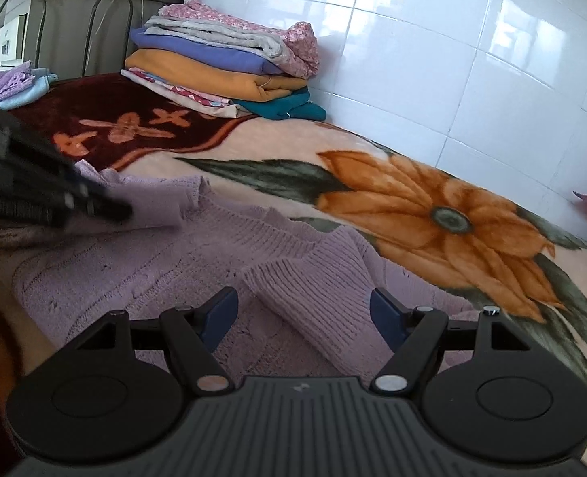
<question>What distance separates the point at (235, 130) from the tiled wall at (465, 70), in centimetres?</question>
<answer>58.3 centimetres</answer>
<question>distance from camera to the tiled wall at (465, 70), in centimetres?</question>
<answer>57.9 centimetres</answer>
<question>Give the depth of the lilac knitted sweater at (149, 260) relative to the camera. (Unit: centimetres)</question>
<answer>19.4 centimetres</answer>
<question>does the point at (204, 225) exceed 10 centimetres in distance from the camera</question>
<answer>yes</answer>
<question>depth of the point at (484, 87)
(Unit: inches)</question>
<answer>22.7 inches</answer>
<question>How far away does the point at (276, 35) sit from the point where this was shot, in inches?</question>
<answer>21.5 inches</answer>
